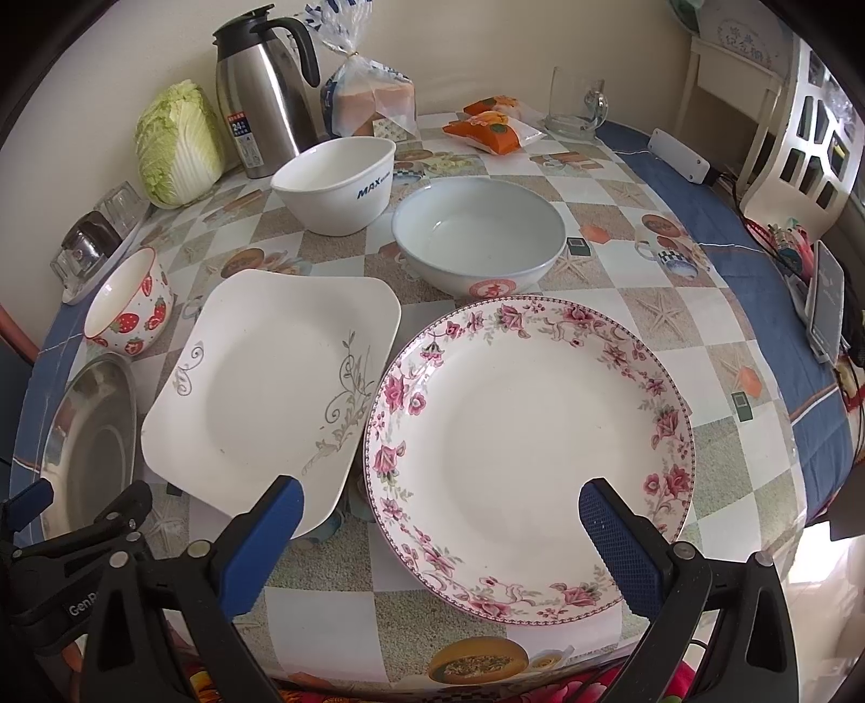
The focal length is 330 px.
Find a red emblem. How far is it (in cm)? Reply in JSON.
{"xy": [494, 289], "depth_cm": 18.1}
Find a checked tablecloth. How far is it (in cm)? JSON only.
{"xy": [676, 336], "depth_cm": 21.0}
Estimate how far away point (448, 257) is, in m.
0.227
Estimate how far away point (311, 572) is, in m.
0.151
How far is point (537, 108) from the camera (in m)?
0.432
